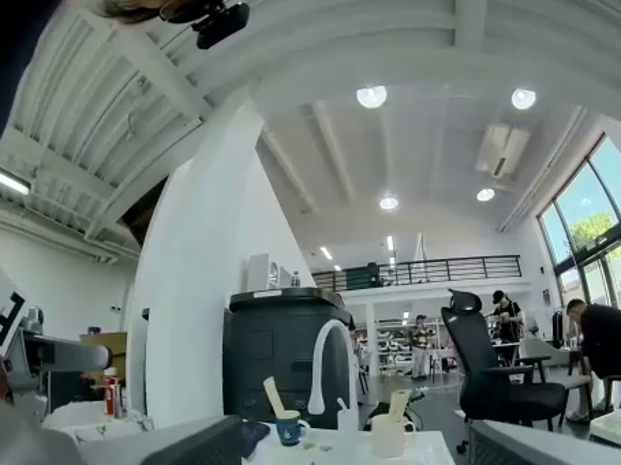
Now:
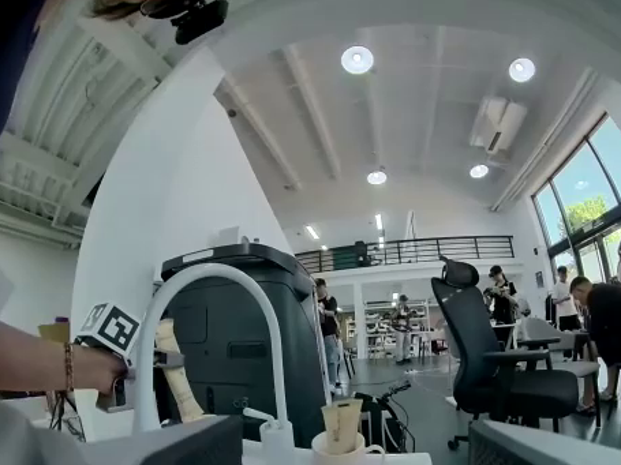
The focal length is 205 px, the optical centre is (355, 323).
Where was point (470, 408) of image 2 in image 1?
[475, 416]
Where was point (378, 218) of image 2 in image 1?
[389, 240]
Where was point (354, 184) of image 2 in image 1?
[367, 209]
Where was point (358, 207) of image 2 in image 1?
[370, 231]
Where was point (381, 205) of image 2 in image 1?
[392, 228]
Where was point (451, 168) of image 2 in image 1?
[458, 192]
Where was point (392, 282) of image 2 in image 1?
[403, 302]
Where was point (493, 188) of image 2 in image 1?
[500, 210]
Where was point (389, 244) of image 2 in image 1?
[400, 265]
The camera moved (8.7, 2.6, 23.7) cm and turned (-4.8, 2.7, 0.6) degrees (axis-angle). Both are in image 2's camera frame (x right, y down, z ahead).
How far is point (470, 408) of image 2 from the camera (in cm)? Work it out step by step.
In image 1: (475, 416)
Lens distortion: too large to triangulate
Estimated depth ≈ 83.6 cm
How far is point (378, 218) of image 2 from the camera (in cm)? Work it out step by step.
In image 1: (389, 240)
Lens distortion: too large to triangulate
Estimated depth ≈ 548.4 cm
